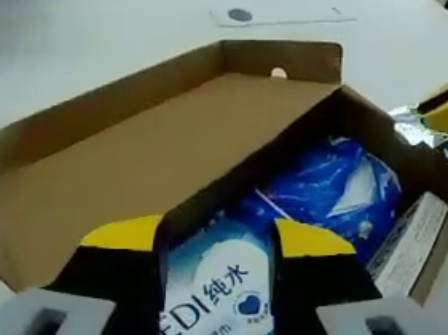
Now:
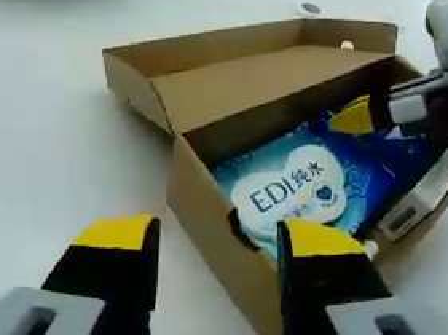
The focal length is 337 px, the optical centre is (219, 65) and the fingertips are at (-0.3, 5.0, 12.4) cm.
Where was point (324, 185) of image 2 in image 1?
[249, 295]
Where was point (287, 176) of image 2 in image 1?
[199, 292]
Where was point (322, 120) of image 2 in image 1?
[246, 203]
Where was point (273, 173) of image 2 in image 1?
[181, 289]
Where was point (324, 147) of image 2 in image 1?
[250, 240]
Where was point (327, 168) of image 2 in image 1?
[253, 270]
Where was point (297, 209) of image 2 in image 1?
[214, 332]
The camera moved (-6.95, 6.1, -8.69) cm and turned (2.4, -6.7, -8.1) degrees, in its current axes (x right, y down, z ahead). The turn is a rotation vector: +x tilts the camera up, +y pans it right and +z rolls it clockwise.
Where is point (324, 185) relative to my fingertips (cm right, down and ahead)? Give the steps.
Same point in image 1: (249, 295)
Lens distortion: too large to triangulate
Estimated depth ≈ 26.5 cm
Right of the camera ≈ 8.9 cm
Down from the camera ≈ 10.2 cm
From the fingertips = (right, down, depth) − fingertips = (8.9, 10.2, 26.5) − (-0.3, 5.0, 12.4) = (9.2, 5.2, 14.1) cm
Would closing now pinch that exact spot? no
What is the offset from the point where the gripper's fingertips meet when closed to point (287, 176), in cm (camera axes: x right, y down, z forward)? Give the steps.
Same point in image 1: (199, 292)
Lens distortion: too large to triangulate
Estimated depth ≈ 26.6 cm
Right of the camera ≈ 5.6 cm
Down from the camera ≈ 9.2 cm
From the fingertips = (right, down, depth) − fingertips = (5.6, 9.2, 26.6) − (-0.3, 5.0, 12.4) = (5.9, 4.2, 14.2) cm
Would closing now pinch that exact spot? no
